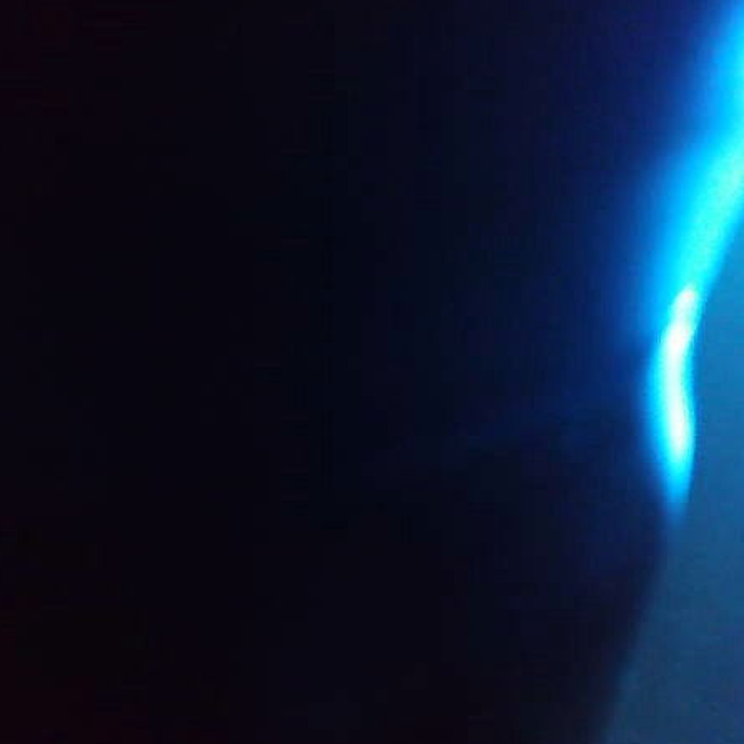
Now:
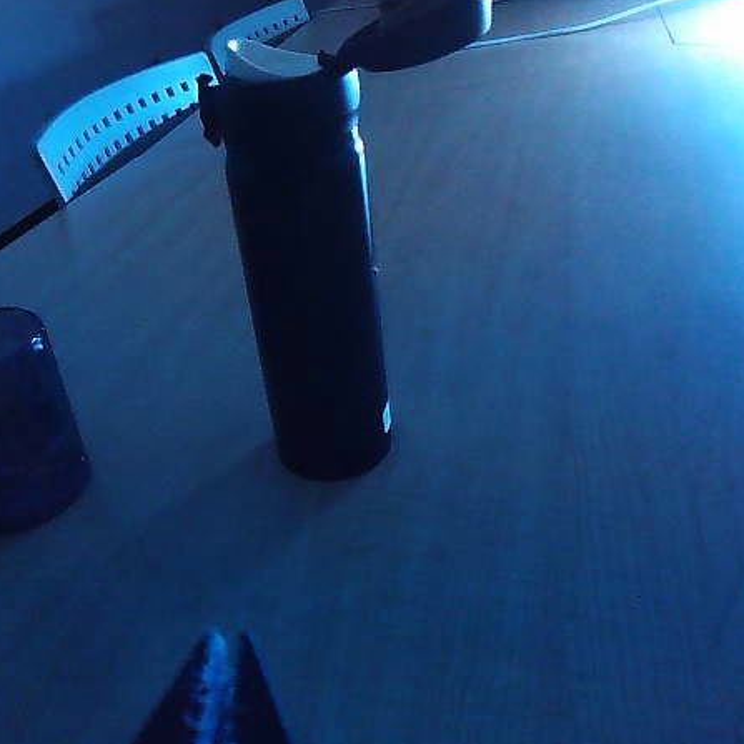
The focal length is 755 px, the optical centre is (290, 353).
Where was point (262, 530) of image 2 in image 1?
out of view
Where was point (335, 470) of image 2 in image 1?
out of view
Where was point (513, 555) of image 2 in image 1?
out of view
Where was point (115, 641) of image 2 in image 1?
out of view
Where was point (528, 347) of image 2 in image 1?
out of view
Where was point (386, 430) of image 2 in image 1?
out of view
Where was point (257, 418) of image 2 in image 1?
out of view
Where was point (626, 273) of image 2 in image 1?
out of view
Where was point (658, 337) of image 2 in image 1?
out of view
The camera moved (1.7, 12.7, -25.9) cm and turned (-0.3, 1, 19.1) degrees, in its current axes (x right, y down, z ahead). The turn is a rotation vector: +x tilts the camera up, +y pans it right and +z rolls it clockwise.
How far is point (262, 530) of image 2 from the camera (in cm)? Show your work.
In image 1: out of view, so can't triangulate
Depth by eye ≈ 37.7 cm
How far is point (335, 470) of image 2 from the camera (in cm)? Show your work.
In image 1: out of view, so can't triangulate
Depth by eye ≈ 39.7 cm
